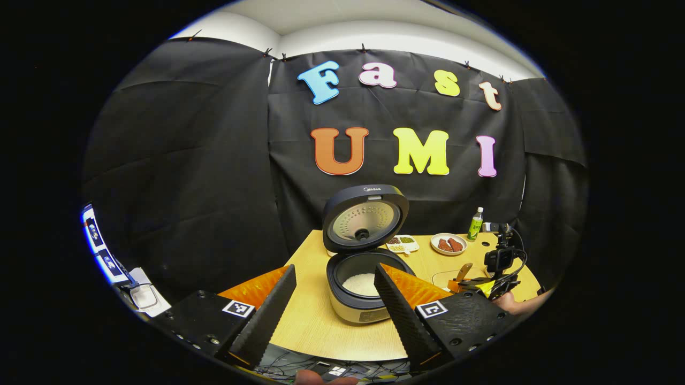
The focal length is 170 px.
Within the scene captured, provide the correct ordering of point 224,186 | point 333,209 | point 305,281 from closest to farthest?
point 333,209 < point 305,281 < point 224,186

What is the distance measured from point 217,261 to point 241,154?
650mm

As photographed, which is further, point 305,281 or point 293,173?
point 293,173

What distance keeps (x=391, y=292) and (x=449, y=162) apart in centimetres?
104.5

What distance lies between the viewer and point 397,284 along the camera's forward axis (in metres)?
0.105

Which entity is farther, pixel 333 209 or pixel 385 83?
pixel 385 83

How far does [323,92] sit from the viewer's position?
86.5 cm

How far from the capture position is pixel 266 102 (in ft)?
2.785

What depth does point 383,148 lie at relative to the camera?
917 mm

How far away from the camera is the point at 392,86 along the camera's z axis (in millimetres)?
812

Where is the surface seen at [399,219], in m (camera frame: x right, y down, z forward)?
(0.156, 0.076, 0.441)

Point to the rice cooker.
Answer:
[359, 278]

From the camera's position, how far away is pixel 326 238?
16.39 inches

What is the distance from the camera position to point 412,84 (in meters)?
0.792

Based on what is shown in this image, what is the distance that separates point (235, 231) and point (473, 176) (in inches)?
57.19

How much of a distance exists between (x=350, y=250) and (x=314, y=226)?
63.6 centimetres

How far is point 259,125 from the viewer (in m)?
0.842

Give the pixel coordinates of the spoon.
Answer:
(463, 271)

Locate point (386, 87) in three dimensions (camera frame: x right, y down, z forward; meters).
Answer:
(0.267, -0.739, 0.817)
